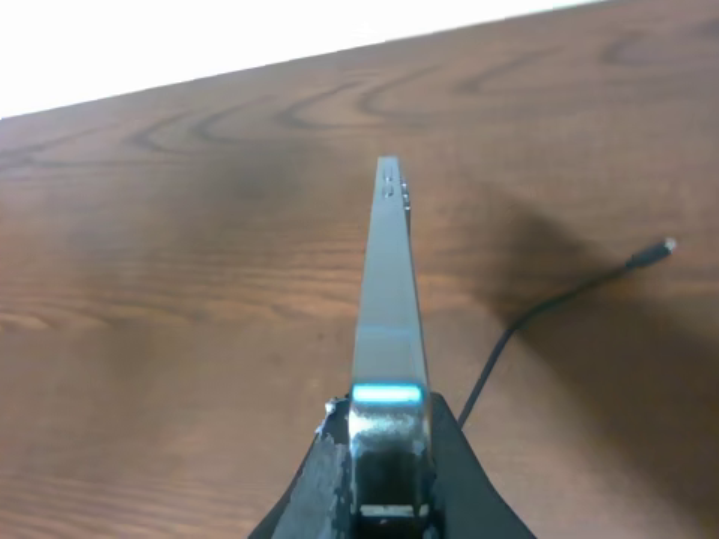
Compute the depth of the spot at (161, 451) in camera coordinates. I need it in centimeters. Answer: 37.8 cm
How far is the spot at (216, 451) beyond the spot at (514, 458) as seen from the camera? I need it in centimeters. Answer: 6.9 cm
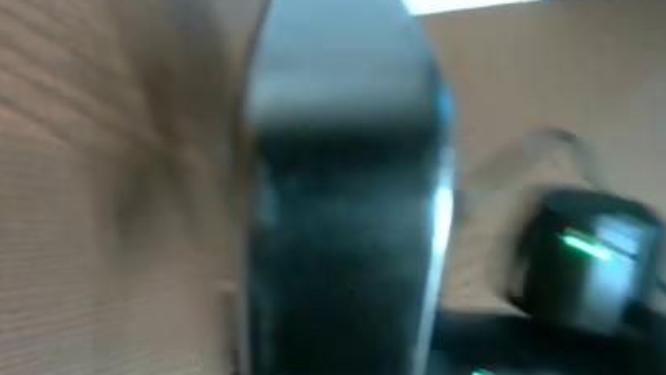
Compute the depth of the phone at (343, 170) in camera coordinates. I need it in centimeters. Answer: 4.3 cm
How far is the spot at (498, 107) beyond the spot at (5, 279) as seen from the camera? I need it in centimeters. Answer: 69.4 cm
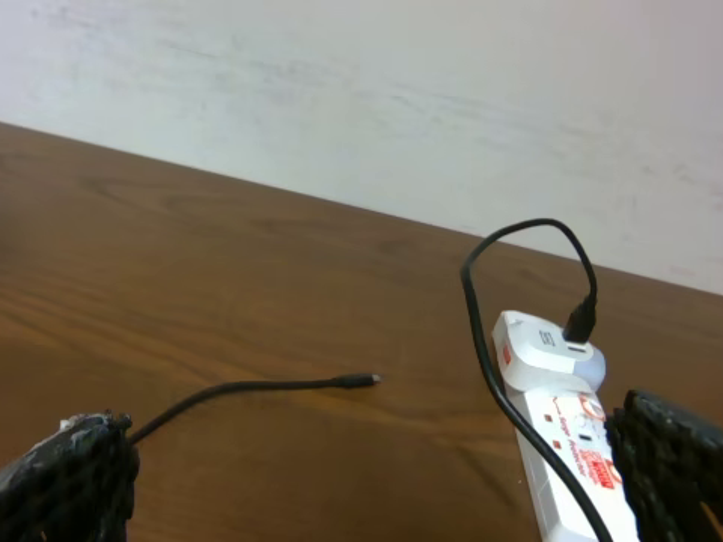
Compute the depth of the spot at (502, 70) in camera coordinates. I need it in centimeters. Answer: 53.4 cm
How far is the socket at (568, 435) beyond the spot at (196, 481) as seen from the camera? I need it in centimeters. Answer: 5.1 cm
